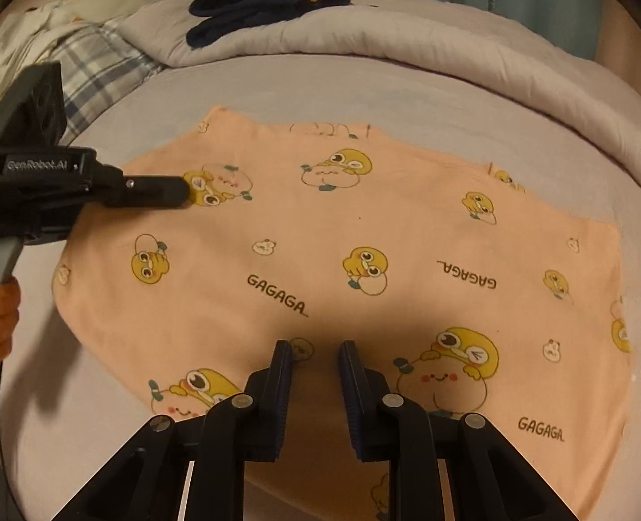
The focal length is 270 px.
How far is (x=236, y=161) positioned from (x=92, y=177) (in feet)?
0.40

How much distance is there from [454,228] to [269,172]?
13.9cm

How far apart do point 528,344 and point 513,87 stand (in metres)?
0.41

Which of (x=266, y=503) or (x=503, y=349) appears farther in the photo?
(x=503, y=349)

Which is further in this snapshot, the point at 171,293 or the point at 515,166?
the point at 515,166

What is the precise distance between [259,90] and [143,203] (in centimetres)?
25.2

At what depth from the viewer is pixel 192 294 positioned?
0.15 m

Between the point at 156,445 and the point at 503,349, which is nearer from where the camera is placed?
the point at 156,445

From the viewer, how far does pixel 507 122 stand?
25.0cm

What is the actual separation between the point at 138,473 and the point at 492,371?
0.15 metres

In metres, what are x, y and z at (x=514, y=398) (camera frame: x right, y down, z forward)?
(0.097, 0.066, 0.099)

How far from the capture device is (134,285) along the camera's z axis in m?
0.15

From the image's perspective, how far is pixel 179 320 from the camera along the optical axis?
0.460ft

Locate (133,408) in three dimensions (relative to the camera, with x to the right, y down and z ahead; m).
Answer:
(-0.112, 0.086, 0.119)

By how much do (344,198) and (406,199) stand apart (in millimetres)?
41

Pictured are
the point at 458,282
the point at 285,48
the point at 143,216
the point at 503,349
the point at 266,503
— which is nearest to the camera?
the point at 266,503

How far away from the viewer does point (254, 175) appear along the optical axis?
0.667 ft

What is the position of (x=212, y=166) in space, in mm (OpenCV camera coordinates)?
(-92, -82, 214)

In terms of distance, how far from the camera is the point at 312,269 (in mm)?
152

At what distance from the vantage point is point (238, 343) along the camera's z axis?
0.433 feet

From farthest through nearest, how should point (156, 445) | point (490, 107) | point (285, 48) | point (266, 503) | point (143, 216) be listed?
point (285, 48), point (490, 107), point (143, 216), point (266, 503), point (156, 445)

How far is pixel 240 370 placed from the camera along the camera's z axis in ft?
0.41

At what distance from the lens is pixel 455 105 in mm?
268
